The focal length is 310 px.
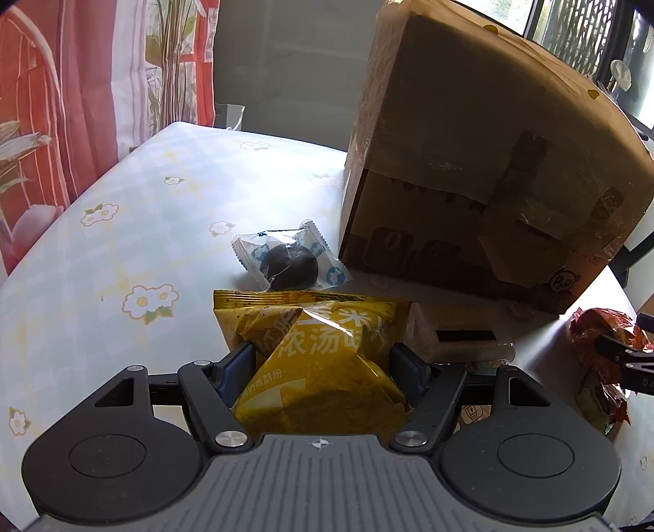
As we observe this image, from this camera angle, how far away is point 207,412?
7.0 centimetres

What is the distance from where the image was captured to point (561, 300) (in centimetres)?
27.5

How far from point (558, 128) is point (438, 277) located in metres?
0.171

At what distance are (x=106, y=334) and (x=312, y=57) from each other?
1388 millimetres

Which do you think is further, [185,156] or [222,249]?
[185,156]

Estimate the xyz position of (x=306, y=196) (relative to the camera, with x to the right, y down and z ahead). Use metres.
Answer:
(-0.016, -0.092, 0.343)

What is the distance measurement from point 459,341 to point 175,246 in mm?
251

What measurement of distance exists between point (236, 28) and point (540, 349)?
1.496 meters

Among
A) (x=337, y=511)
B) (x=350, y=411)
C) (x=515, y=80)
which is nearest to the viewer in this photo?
(x=337, y=511)

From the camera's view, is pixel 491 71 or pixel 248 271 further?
pixel 248 271

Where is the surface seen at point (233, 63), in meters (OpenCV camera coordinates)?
(-0.398, -0.969, 1.099)

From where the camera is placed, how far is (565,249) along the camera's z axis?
219 mm

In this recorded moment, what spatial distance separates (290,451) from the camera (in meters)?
0.056

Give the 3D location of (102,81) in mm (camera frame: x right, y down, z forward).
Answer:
(-303, -271, 276)

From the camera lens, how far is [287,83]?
3.938 ft

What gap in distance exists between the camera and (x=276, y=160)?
1.300ft

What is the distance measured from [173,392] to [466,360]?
21.0 cm

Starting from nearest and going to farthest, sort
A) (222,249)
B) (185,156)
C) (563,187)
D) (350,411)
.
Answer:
(350,411)
(563,187)
(222,249)
(185,156)

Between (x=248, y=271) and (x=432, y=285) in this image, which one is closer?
(x=248, y=271)

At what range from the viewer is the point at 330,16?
37.94 inches

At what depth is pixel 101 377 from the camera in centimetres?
15.9

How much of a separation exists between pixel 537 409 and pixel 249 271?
0.693ft

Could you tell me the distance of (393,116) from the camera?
17.3cm
